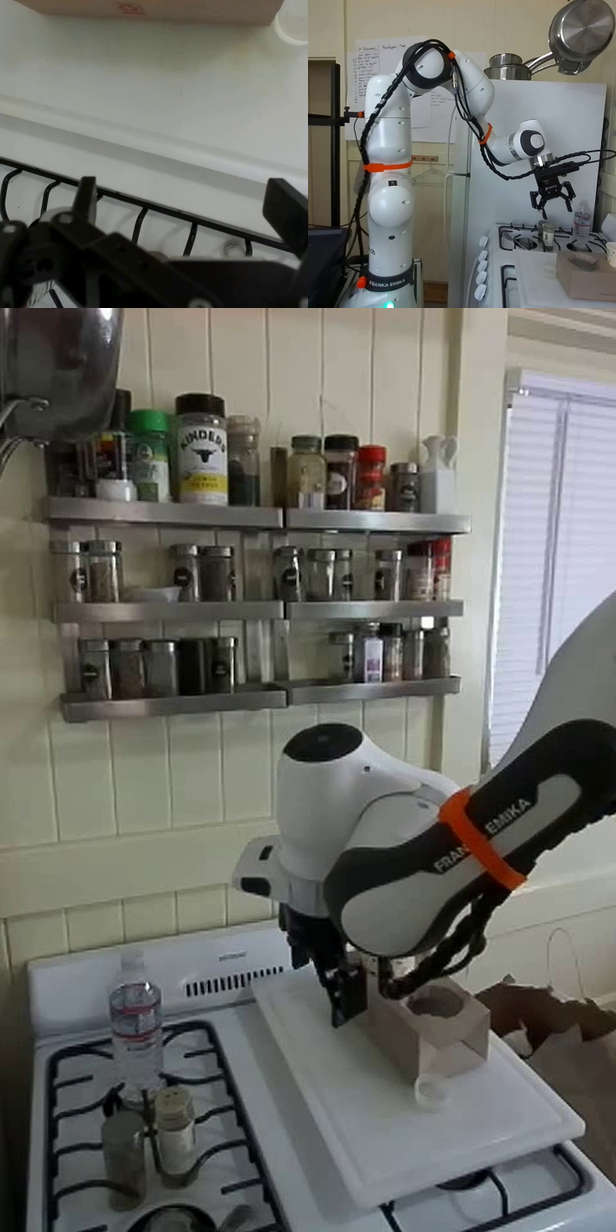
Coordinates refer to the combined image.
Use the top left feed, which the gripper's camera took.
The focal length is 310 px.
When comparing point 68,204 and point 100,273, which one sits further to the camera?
point 68,204

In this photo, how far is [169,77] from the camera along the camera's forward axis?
296 mm

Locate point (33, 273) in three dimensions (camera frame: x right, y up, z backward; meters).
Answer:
(-0.043, -0.043, -0.109)

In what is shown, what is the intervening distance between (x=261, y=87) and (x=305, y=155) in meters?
0.07

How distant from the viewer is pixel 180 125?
303 mm

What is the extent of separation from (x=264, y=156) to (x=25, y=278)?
0.24 meters

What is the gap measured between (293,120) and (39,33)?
10.15 inches

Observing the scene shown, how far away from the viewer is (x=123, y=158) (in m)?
0.36

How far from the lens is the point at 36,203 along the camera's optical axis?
1.376 ft

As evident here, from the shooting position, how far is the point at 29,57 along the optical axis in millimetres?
322

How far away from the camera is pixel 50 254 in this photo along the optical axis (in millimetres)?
110

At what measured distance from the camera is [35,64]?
0.32m

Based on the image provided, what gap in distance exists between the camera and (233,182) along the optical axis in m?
0.34

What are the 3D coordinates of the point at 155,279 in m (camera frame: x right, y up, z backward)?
(0.000, -0.031, -0.077)

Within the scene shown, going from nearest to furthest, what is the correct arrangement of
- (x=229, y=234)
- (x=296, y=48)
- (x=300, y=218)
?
(x=300, y=218) → (x=296, y=48) → (x=229, y=234)

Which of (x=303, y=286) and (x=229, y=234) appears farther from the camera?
(x=229, y=234)

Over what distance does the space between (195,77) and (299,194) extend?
17.4 cm
